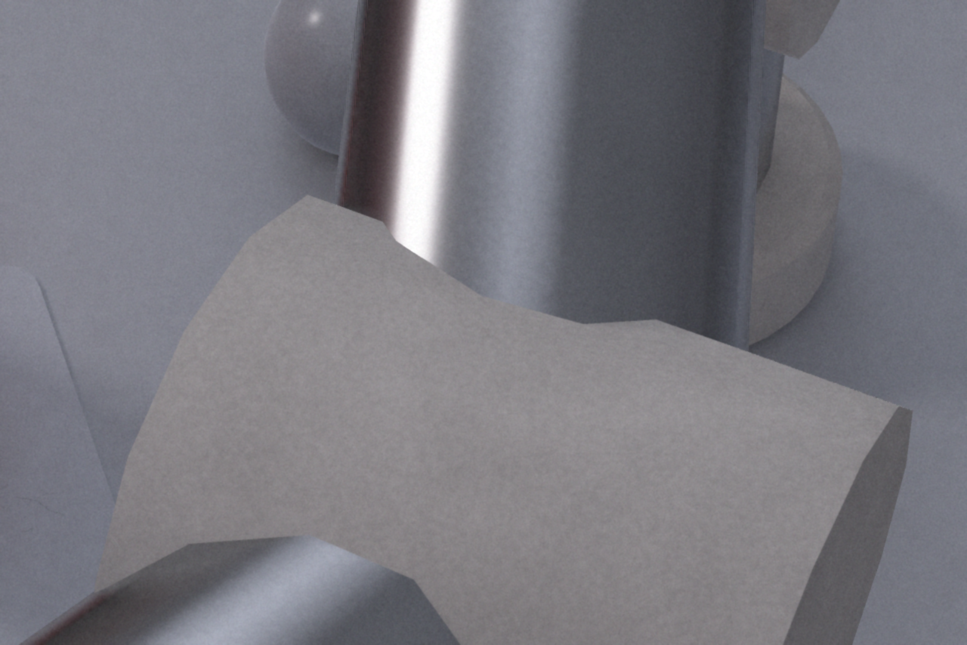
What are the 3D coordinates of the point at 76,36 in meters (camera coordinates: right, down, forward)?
(-0.121, -0.085, 0.809)

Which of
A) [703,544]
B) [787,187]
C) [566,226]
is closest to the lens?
[703,544]

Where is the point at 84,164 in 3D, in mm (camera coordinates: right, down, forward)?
(-114, -45, 777)

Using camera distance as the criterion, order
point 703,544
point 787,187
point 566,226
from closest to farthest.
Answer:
point 703,544 → point 566,226 → point 787,187

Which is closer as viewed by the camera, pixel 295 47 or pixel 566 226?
pixel 566 226

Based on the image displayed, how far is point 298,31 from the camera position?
742 millimetres

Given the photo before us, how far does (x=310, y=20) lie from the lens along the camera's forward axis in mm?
741

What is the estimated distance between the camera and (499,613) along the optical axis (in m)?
0.303

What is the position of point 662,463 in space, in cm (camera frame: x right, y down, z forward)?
(2.0, 1.6, 30.7)

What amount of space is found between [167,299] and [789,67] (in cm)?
19.8

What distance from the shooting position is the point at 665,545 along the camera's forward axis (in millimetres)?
301

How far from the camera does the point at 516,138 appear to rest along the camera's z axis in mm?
335

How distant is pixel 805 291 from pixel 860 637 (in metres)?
0.103

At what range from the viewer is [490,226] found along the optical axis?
0.330m

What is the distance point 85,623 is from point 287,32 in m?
0.453

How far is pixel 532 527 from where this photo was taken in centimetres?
30.5

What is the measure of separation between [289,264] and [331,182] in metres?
0.449

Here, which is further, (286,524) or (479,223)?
(479,223)

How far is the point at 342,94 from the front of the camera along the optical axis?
739 mm

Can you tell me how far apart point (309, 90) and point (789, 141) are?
5.16 inches

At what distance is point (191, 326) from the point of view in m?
0.319

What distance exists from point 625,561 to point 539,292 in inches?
1.56
